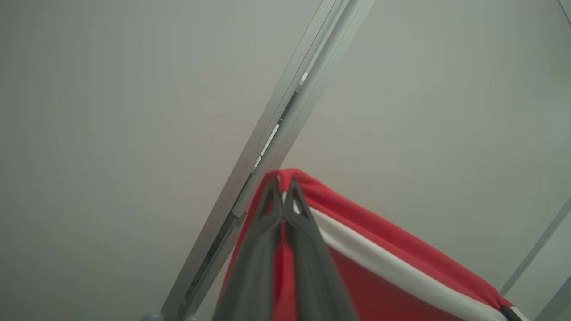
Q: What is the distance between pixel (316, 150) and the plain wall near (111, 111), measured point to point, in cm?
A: Around 31.5 cm
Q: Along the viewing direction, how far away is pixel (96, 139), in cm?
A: Around 28.8 cm
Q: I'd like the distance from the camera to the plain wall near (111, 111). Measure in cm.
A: Around 28.4 cm
